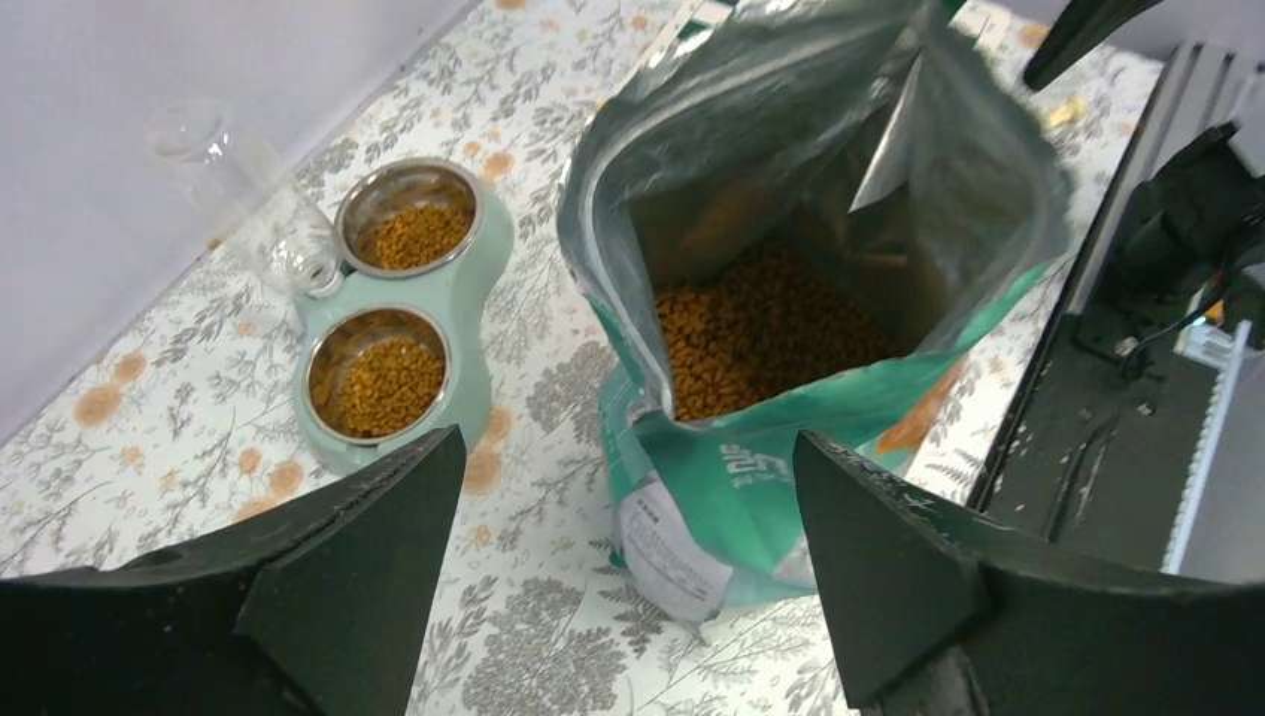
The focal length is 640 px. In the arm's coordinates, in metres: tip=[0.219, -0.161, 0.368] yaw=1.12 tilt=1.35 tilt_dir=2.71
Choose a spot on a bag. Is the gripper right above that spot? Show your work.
Bag: pixel (815, 145)
Going straight down, the gripper lands at: (665, 615)
Gap right in the image ≈ 0.067 m
Gap up in the image ≈ 0.131 m
Image right, in the arm's axes = (cos(yaw), sin(yaw)) = (cos(1.12), sin(1.12)) = (0.436, 0.900)
Image up, in the arm's axes = (-sin(yaw), cos(yaw)) = (-0.900, 0.436)
Move = gap right × image right + gap up × image up = 0.067 × (0.436, 0.900) + 0.131 × (-0.900, 0.436) = (-0.089, 0.117) m
Target = tip + move = (0.219, -0.161) + (-0.089, 0.117) = (0.130, -0.044) m
Distance to move = √((-0.089)² + 0.117²) = 0.147 m
Lined up (within 0.02 m)? 0.147 ≥ 0.02, so no
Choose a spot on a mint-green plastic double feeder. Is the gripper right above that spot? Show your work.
Mint-green plastic double feeder: pixel (419, 305)
Going straight down, the gripper lands at: (665, 615)
Gap right in the image ≈ -0.197 m
Gap up in the image ≈ 0.233 m
Image right, in the arm's axes = (cos(yaw), sin(yaw)) = (cos(1.12), sin(1.12)) = (0.436, 0.900)
Image up, in the arm's axes = (-sin(yaw), cos(yaw)) = (-0.900, 0.436)
Move = gap right × image right + gap up × image up = -0.197 × (0.436, 0.900) + 0.233 × (-0.900, 0.436) = (-0.296, -0.076) m
Target = tip + move = (0.219, -0.161) + (-0.296, -0.076) = (-0.077, -0.237) m
Distance to move = √((-0.296)² + (-0.076)²) = 0.306 m
Lined up (within 0.02 m)? 0.306 ≥ 0.02, so no
